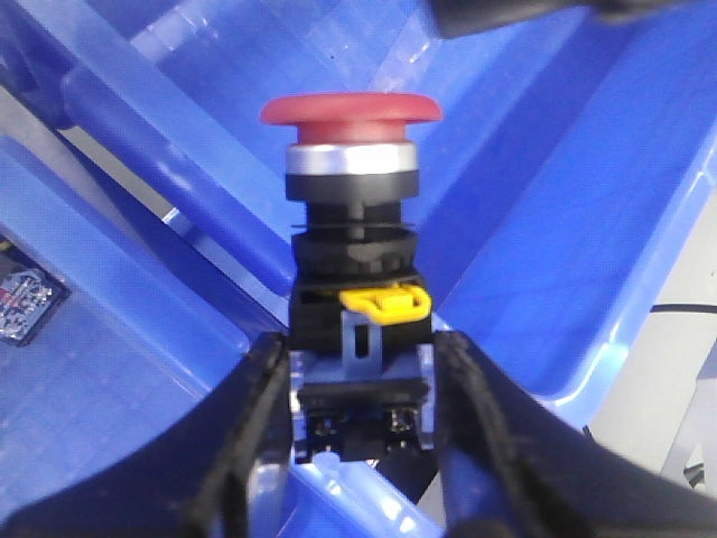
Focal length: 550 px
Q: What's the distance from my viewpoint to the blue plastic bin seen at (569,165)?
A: 354 mm
